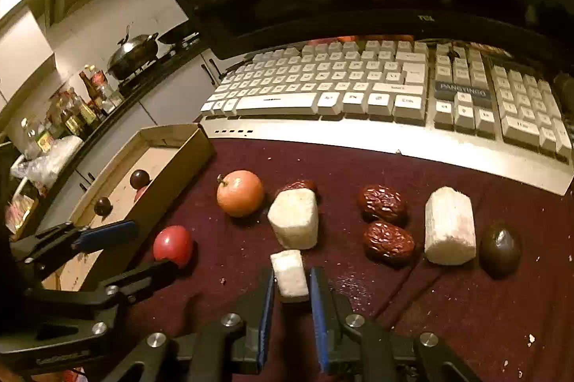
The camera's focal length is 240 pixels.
### Please estimate how far the dark brown fruit at <390, 244> lies from the keyboard at <458, 103>.
A: 7.5 centimeters
B: 13.1 centimeters
C: 4.3 centimeters
B

### Quick one: is the dark brown fruit at <390, 244> under 3 centimeters wide?
A: Yes
B: No
A

### For the keyboard and the dark brown fruit at <390, 244>, which is farther from the camera?
A: the dark brown fruit
B: the keyboard
B

